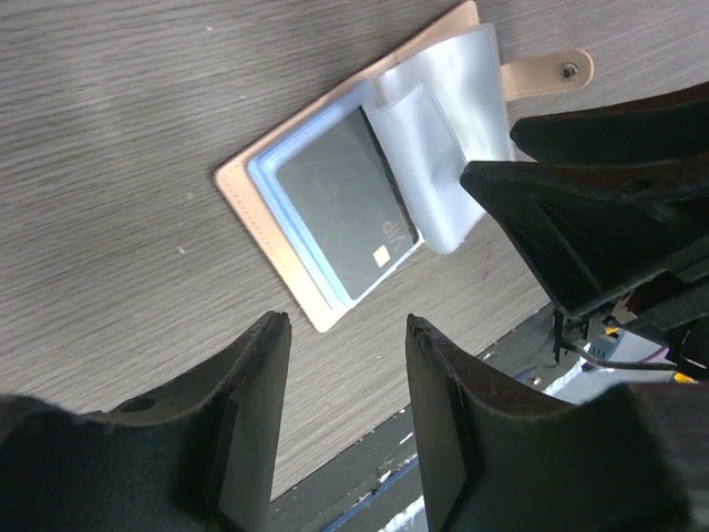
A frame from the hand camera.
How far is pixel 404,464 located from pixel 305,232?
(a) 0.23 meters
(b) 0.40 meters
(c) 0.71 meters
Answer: a
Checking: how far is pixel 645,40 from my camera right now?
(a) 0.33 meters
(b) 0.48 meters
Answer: a
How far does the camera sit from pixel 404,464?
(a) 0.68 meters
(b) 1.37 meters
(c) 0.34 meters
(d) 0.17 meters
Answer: c
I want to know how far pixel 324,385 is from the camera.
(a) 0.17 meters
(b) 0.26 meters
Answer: b
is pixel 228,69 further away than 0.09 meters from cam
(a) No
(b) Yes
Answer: b
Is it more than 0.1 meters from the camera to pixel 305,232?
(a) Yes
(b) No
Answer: a
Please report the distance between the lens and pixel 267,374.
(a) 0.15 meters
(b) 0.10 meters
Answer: b
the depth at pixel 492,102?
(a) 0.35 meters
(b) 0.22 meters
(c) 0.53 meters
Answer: b
